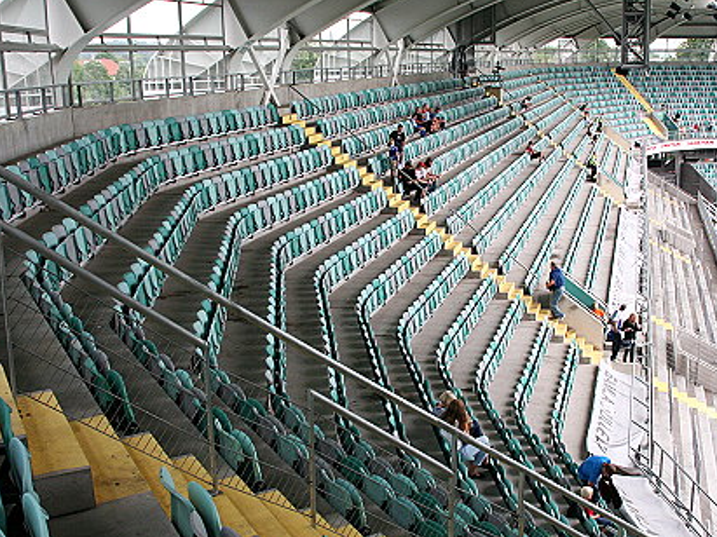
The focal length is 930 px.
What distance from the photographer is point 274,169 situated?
13.4 m

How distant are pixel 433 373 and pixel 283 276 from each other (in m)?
1.98

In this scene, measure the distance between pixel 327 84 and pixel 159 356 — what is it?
15.8m

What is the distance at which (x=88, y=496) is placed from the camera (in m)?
3.61

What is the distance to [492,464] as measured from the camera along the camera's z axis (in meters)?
7.87

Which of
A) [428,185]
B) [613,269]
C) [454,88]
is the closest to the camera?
[428,185]

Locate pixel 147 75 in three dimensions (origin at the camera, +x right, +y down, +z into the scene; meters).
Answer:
(-3.35, -3.06, 14.91)

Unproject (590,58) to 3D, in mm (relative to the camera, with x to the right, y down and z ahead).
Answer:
(11618, -10528, 46206)

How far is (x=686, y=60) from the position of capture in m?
48.7

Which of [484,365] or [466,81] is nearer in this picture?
[484,365]

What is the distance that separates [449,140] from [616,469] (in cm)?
1191

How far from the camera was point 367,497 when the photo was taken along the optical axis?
5.50 metres

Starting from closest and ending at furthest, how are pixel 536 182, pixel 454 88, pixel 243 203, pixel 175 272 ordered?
pixel 175 272
pixel 243 203
pixel 536 182
pixel 454 88

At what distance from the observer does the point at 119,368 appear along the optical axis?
17.8 feet

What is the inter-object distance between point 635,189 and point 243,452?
2647 cm

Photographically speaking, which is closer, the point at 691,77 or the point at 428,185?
the point at 428,185

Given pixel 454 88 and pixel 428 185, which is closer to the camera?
pixel 428 185

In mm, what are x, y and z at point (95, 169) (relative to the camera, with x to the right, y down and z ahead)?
(-2948, -1104, 10525)

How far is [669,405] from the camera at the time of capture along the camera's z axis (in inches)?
552

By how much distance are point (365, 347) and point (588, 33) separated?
42622 mm

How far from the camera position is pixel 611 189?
26533 mm

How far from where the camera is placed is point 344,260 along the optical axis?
11654mm

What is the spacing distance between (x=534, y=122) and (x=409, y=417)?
70.4ft
